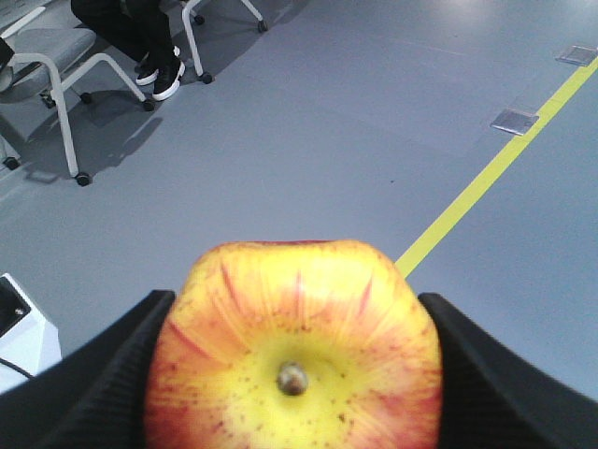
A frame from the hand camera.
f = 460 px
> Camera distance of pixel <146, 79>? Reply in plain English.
Roughly 2.45 metres from the viewpoint.
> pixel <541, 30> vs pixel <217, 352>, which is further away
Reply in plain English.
Looks like pixel <541, 30>.
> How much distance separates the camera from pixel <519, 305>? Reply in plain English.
Close to 1.20 metres.
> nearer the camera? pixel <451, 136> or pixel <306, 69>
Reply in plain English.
Pixel <451, 136> sits closer.
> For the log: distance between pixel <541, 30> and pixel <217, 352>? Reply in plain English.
About 2.30 metres apart.
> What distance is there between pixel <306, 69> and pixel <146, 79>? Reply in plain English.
That's roughly 0.87 metres.
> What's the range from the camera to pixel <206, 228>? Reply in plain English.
Depth: 1.68 metres.
